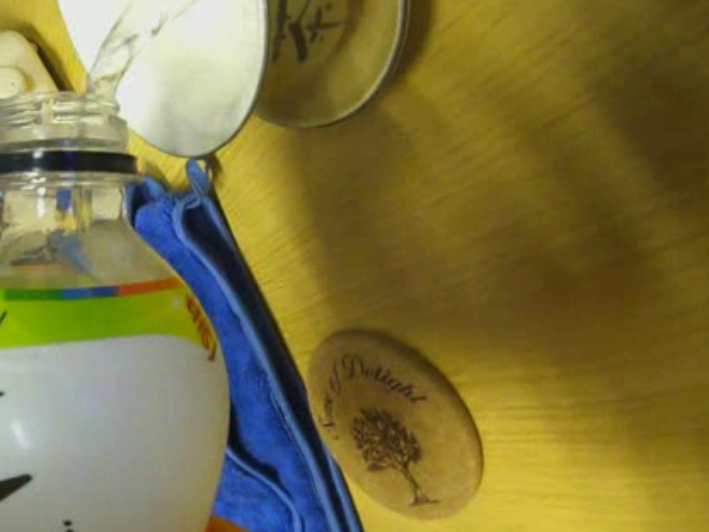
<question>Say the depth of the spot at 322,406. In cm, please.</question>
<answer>Somewhere near 26.1 cm.</answer>
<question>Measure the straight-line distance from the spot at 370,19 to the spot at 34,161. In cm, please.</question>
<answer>That's roughly 9.9 cm.</answer>
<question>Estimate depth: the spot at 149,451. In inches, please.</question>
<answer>Looks like 3.2 in.</answer>
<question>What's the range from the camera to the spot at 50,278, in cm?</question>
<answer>I'd say 8.1 cm.</answer>
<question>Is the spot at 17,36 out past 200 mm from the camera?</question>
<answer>yes</answer>
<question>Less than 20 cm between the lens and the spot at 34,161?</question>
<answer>yes</answer>
